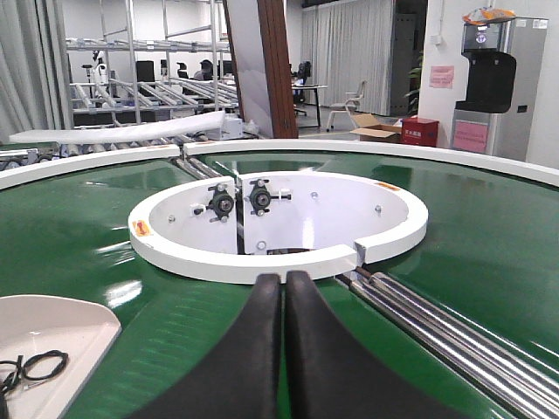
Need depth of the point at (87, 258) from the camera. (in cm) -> Somewhere near 78.9 cm.
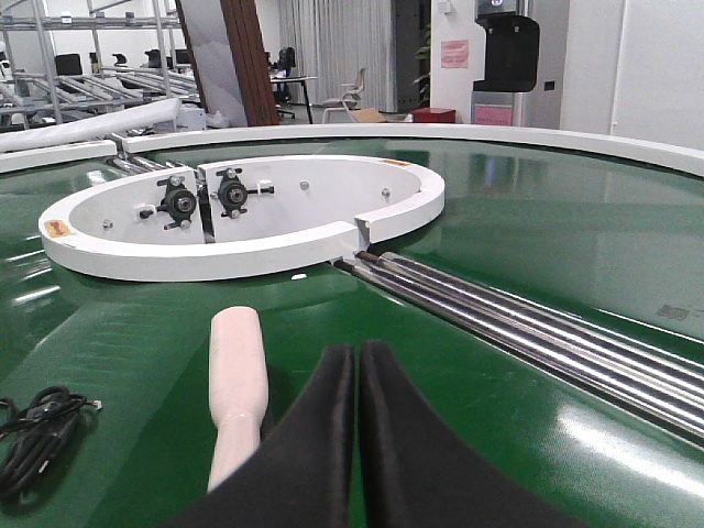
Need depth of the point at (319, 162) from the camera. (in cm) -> Somewhere near 116.2 cm.
